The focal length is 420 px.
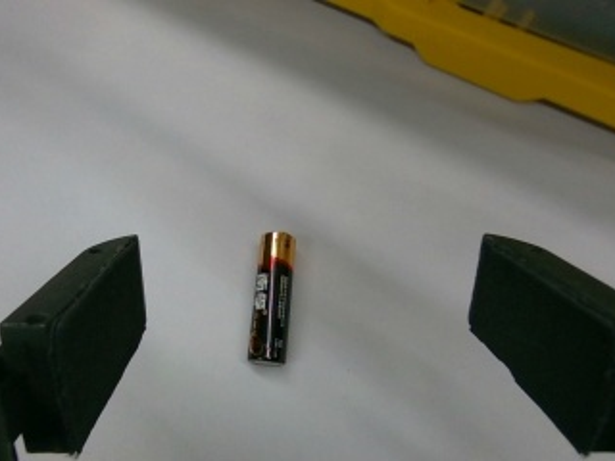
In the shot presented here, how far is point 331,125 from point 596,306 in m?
0.144

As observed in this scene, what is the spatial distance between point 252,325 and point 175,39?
161 mm

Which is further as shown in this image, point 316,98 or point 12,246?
point 316,98

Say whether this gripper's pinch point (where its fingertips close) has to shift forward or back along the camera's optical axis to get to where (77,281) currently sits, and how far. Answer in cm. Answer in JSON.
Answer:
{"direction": "back", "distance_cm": 4.1}

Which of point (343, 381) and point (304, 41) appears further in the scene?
point (304, 41)

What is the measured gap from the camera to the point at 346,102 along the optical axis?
0.202 meters

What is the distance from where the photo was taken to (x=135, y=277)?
0.089 metres

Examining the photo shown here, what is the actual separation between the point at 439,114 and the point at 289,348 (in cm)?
12.8

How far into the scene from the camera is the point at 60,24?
22.2 cm

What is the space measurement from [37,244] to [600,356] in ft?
0.625

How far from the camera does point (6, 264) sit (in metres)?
0.165

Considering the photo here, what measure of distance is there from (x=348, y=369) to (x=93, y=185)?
0.136 metres

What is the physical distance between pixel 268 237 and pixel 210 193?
39 mm

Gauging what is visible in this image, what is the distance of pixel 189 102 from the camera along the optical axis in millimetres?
201

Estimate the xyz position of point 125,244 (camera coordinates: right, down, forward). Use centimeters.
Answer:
(-3.9, 0.3, 8.6)

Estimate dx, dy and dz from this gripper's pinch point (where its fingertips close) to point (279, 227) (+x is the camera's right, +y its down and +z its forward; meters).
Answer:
(-0.011, -0.010, 0.062)

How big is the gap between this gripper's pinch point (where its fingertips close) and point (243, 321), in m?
0.059

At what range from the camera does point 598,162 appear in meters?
0.191

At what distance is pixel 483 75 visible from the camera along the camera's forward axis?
7.90 inches

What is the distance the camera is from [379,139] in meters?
0.194

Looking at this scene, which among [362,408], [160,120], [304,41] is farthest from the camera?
[304,41]

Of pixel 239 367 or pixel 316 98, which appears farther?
pixel 316 98

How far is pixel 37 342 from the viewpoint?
0.058 metres

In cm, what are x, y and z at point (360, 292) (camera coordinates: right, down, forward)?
(2.0, 2.4, 16.5)

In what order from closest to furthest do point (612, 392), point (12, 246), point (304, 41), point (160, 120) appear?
point (612, 392) < point (12, 246) < point (160, 120) < point (304, 41)

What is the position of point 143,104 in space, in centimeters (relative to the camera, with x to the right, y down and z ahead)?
(-8.2, -6.2, 20.0)

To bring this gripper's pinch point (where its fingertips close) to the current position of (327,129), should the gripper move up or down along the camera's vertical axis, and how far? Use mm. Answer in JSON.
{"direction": "up", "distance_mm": 55}
